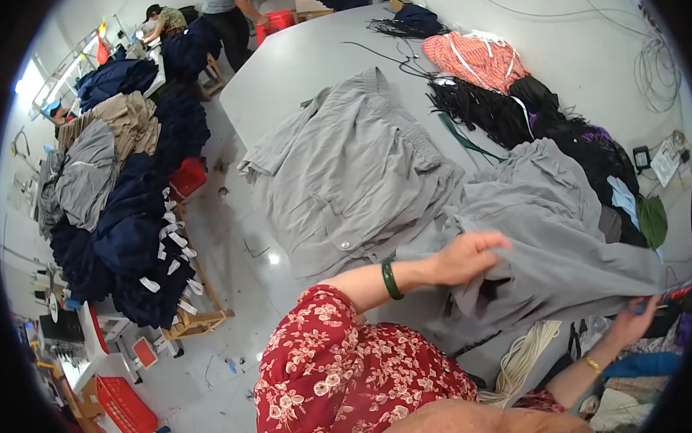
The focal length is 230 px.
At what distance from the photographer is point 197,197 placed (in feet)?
4.608

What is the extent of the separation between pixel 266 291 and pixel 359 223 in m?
1.031

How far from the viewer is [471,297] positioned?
11.87 inches

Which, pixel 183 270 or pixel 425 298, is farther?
pixel 183 270

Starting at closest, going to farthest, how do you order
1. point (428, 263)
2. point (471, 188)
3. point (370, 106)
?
point (428, 263) → point (471, 188) → point (370, 106)

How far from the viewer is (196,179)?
4.681 ft

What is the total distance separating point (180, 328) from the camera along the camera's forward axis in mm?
786

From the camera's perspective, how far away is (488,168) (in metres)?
0.537

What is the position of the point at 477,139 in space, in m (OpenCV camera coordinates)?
(0.423, -0.246, 0.636)

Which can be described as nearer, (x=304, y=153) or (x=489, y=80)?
(x=304, y=153)

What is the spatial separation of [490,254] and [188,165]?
187.1 centimetres

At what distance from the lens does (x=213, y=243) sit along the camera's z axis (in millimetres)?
1321

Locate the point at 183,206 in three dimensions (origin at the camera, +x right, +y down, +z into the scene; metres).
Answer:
(-1.160, -0.062, 1.369)

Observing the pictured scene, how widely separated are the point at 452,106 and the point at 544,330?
764mm

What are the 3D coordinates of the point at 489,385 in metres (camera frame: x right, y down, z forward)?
(0.374, 0.453, 0.406)

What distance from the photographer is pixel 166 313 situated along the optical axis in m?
0.711

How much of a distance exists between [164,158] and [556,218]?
61.66 inches

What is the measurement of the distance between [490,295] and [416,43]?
1.038 m

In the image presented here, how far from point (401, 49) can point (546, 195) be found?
2.745ft

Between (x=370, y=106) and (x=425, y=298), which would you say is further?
(x=370, y=106)

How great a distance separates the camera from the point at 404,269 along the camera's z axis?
1.039 ft

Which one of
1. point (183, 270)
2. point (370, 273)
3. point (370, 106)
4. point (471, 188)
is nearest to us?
point (370, 273)

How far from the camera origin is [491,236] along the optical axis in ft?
0.804
